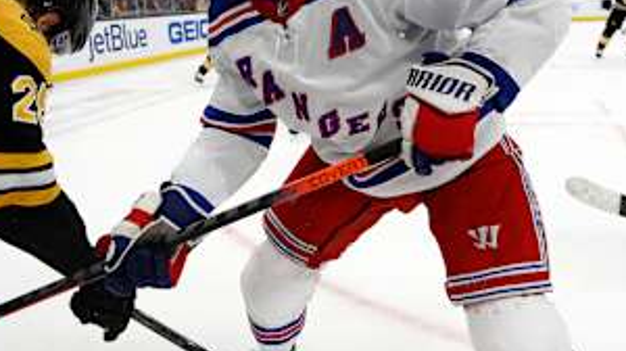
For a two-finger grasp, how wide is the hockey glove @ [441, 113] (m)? 0.15 metres
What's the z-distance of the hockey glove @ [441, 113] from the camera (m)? 2.06 metres
